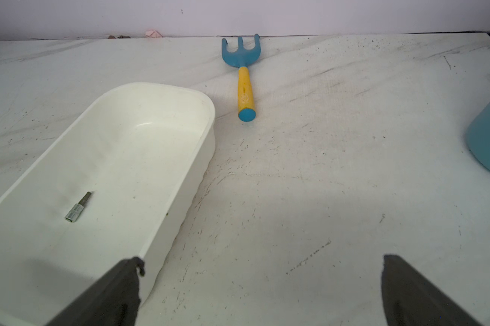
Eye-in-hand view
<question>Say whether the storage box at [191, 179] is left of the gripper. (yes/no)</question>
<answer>Yes.</answer>
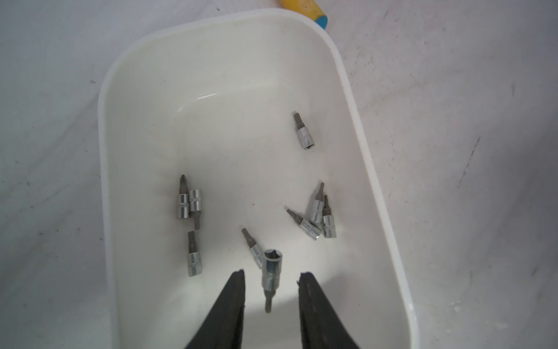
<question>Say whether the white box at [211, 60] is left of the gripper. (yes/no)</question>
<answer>Yes.</answer>
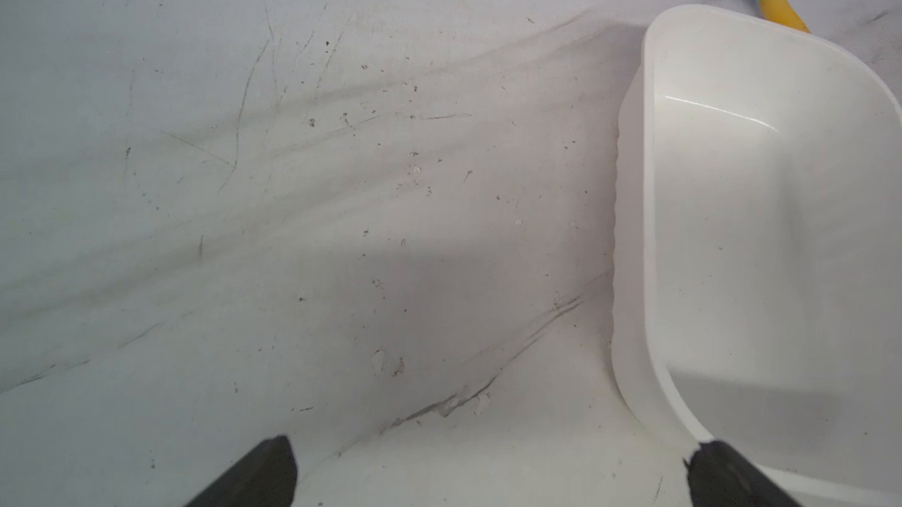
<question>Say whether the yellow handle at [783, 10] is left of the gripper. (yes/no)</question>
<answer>No.</answer>
